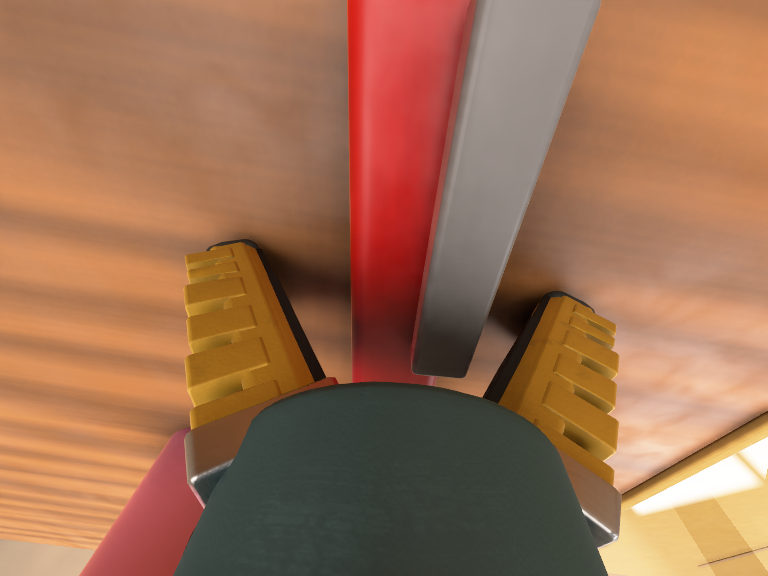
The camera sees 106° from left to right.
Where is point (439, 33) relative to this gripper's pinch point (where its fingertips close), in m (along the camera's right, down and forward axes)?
(0.004, -0.051, -0.065)

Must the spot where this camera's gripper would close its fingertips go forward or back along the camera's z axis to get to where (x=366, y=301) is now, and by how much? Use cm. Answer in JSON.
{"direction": "back", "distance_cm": 2.6}

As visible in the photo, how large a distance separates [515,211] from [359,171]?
36 mm

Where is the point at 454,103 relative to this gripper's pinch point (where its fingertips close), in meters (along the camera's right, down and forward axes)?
(0.007, -0.039, -0.064)

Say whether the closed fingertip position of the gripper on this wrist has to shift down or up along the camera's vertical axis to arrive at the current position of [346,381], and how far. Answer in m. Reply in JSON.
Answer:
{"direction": "down", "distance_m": 0.046}

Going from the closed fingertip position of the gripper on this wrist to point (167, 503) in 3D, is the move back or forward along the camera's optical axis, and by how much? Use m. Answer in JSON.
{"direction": "forward", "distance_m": 0.040}

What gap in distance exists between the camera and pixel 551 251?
104 millimetres

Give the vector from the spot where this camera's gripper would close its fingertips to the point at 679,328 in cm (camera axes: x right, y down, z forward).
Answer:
(11.7, 1.2, 0.3)

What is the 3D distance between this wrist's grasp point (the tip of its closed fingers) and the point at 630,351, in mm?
108

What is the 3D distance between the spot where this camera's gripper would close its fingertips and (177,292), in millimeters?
97

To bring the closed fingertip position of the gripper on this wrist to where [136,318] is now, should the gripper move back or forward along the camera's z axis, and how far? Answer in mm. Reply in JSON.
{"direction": "forward", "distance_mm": 20}

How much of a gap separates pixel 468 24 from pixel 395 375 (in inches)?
4.01

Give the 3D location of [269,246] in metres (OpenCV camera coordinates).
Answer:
(-0.043, -0.016, 0.110)

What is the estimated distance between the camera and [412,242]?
79mm

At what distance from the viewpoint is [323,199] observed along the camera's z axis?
0.321ft

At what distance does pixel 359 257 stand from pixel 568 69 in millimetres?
58

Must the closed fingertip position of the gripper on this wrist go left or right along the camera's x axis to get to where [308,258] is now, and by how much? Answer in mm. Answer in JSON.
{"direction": "left", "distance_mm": 35}

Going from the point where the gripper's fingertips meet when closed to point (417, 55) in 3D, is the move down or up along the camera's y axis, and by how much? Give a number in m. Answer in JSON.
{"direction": "up", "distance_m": 0.049}

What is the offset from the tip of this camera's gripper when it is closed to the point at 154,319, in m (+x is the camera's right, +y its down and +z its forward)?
(-0.115, 0.010, 0.020)

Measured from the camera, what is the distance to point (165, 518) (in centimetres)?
15.3
